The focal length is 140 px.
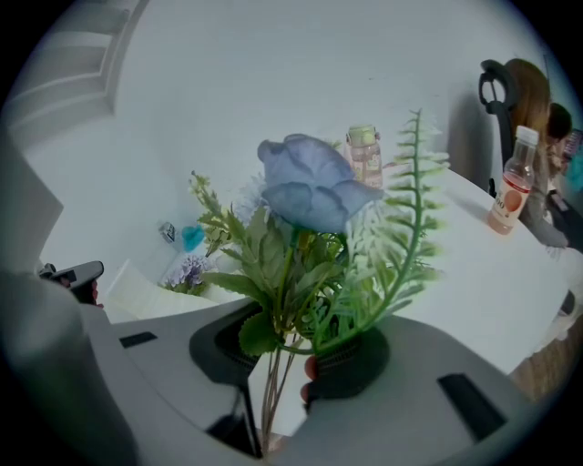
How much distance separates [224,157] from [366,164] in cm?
46.9

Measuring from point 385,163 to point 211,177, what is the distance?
674mm

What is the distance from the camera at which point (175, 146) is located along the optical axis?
1.303 feet

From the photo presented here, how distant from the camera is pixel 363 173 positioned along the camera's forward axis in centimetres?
33.3

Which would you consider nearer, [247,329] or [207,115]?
[247,329]

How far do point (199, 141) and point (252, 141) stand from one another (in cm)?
20.8

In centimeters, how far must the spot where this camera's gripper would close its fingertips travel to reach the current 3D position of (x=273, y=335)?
3.2

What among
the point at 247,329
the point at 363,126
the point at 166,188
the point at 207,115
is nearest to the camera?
the point at 247,329

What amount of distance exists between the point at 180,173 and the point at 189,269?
456mm

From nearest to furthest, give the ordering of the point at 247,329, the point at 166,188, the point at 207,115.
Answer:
the point at 247,329, the point at 207,115, the point at 166,188

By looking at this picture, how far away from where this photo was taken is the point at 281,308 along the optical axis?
8.6 centimetres

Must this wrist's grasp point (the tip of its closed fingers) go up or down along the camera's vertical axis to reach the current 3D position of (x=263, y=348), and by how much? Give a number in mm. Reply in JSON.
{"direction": "down", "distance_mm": 23}

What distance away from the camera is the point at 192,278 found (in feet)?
0.960

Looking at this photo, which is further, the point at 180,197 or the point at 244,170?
the point at 180,197

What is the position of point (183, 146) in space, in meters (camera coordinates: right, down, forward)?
(-0.422, -0.326, 0.404)

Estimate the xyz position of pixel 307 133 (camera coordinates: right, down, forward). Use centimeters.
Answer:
(4.9, -31.3, 38.7)

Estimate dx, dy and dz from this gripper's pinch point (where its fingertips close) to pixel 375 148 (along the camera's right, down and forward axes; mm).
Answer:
(212, -254, 172)

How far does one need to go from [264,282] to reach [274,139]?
0.463 metres

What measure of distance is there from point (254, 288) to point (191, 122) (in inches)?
23.64

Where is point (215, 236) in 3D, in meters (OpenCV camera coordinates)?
(-0.249, 0.018, 0.413)

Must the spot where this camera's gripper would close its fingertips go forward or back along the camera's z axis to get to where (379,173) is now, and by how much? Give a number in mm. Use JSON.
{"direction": "forward", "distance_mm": 214}

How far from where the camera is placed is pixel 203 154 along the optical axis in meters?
0.429

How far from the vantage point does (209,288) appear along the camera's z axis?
31.3 centimetres

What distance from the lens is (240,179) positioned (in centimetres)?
49.9

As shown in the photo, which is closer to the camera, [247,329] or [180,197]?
[247,329]

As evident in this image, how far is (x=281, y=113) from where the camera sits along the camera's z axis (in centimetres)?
35.0

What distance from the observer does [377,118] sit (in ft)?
1.084
